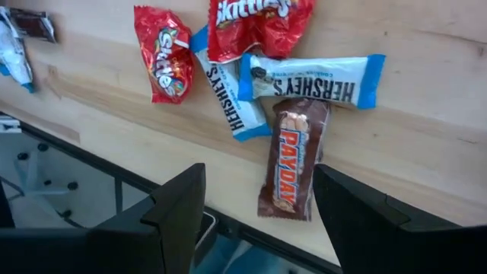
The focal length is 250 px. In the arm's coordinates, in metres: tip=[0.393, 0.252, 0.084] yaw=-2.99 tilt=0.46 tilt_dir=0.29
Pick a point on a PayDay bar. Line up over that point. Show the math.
PayDay bar: pixel (293, 157)
Spot straight below the gripper: (302, 126)
Gap right in the picture ~ -0.002 m
Gap up in the picture ~ -0.022 m
Picture right, in the arm's axes = (cos(yaw), sin(yaw)) = (cos(-2.99), sin(-2.99)) = (-0.989, -0.151)
Picture up, in the arm's axes = (-sin(yaw), cos(yaw)) = (0.151, -0.989)
Move = gap right * picture right + gap up * picture up = -0.002 * (-0.989, -0.151) + (-0.022) * (0.151, -0.989) = (-0.001, 0.022) m
Target = tip + move = (0.393, 0.252) + (-0.001, 0.022) = (0.392, 0.274) m
Length of the move = sqrt((-0.001)**2 + 0.022**2) = 0.022 m
Lined up already (within 0.02 m)? 0.022 >= 0.02, so no
